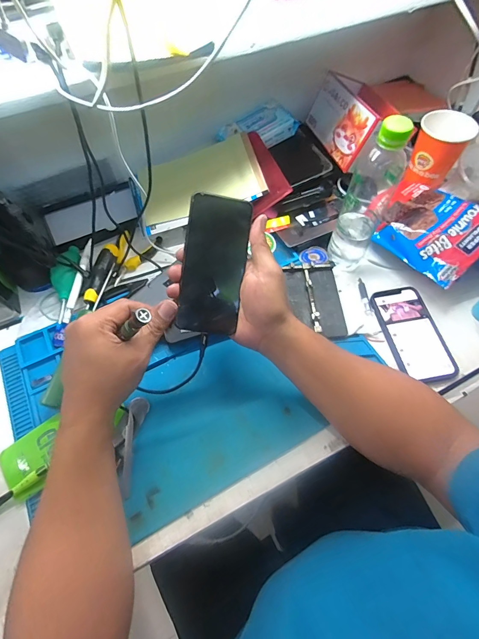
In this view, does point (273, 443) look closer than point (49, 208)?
Yes

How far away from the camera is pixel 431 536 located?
327 millimetres

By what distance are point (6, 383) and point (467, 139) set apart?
2.560ft

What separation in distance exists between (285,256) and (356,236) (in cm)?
11.7

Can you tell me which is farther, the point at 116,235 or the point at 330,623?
the point at 116,235

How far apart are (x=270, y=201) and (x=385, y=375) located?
33.7 cm

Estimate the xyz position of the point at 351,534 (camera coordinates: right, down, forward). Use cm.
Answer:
(15.0, 28.7, 43.8)

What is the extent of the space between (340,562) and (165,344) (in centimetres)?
34.9

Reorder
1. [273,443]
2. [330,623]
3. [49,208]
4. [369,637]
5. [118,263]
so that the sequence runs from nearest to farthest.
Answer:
[369,637] → [330,623] → [273,443] → [118,263] → [49,208]

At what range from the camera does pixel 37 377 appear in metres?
0.464

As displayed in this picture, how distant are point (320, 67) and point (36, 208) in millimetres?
586

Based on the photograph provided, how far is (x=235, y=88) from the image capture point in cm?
65.2

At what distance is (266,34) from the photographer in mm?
432

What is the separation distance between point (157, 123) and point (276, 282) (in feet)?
1.596

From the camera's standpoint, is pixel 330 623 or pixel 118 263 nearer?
pixel 330 623

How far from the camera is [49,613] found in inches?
10.99

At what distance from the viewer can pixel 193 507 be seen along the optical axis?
15.21 inches

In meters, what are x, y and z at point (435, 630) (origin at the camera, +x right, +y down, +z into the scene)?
(0.142, 0.225, 0.238)

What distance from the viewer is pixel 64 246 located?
1.815ft

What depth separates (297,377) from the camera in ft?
1.239

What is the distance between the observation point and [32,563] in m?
0.292

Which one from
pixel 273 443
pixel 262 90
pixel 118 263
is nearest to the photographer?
pixel 273 443

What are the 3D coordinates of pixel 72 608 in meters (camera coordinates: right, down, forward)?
(-0.146, 0.252, 0.287)
